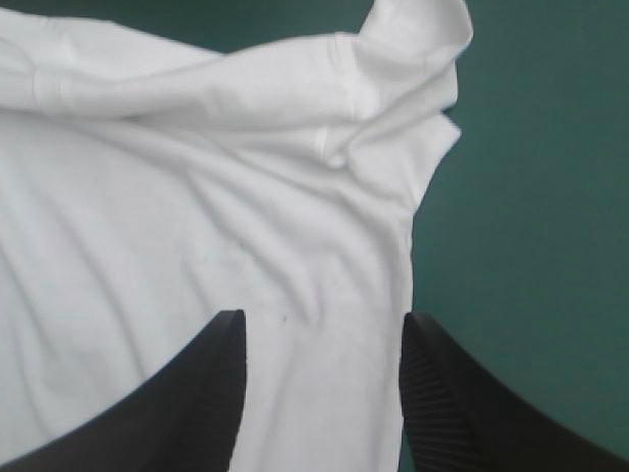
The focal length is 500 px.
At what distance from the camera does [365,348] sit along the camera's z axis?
308 millimetres

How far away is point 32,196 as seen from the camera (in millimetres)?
341

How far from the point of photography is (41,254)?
13.21 inches

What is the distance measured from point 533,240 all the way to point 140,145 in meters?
0.256

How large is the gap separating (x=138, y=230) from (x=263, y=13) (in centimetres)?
16.8

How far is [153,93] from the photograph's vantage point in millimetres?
340

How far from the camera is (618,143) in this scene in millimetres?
305

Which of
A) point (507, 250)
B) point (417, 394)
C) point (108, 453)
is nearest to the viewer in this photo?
point (108, 453)

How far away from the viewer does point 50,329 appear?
32.9 cm

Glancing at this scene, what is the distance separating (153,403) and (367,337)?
0.238 meters

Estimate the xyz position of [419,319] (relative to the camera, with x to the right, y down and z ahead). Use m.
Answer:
(0.023, 0.019, 0.113)

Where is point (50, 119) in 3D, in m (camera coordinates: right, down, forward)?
(-0.180, -0.080, 0.346)

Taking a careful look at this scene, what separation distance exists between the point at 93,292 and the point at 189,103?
13.7 centimetres

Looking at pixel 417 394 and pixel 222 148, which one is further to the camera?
pixel 222 148

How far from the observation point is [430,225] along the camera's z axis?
0.311 meters

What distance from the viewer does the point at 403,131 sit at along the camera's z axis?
32.0cm

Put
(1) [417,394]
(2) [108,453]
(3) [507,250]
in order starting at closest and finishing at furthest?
1. (2) [108,453]
2. (1) [417,394]
3. (3) [507,250]

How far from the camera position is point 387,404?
0.303 m

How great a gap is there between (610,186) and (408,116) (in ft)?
0.416

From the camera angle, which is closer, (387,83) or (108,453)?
(108,453)

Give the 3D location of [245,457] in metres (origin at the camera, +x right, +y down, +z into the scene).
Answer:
(-0.041, 0.131, 0.309)

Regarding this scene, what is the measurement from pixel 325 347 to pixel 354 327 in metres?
0.022

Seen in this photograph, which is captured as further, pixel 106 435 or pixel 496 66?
pixel 496 66
